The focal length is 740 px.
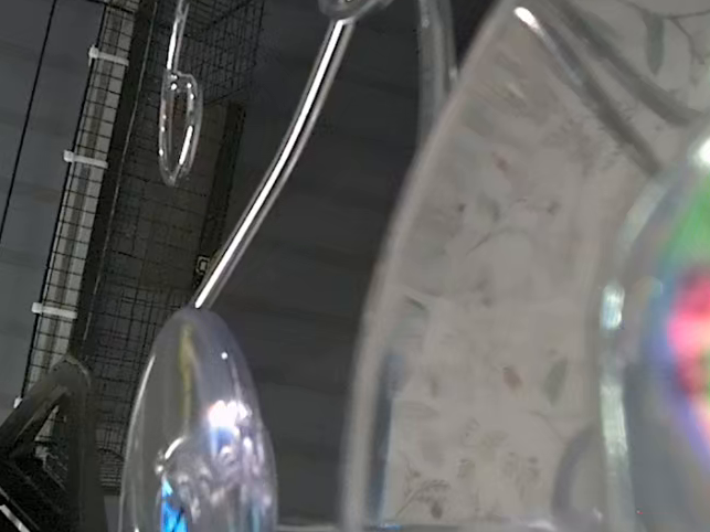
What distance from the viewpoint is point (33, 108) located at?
621mm

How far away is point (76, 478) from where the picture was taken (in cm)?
29.2

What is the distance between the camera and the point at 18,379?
60.5 centimetres

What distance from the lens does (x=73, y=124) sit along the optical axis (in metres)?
0.63

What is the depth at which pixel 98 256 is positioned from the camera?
0.61m

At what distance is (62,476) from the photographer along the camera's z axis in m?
0.30
